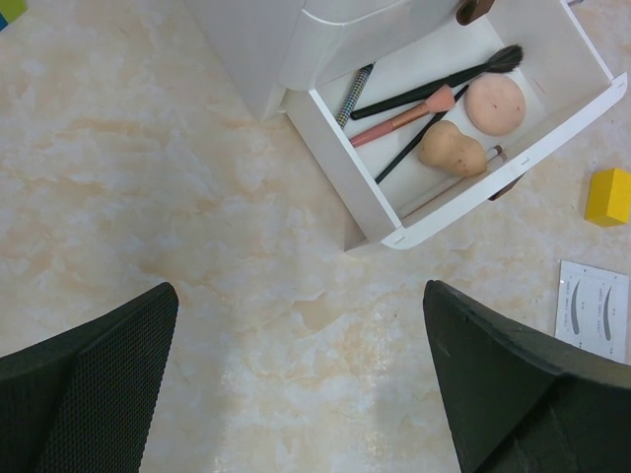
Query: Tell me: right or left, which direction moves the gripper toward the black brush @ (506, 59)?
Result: right
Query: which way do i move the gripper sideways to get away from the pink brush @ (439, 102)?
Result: left
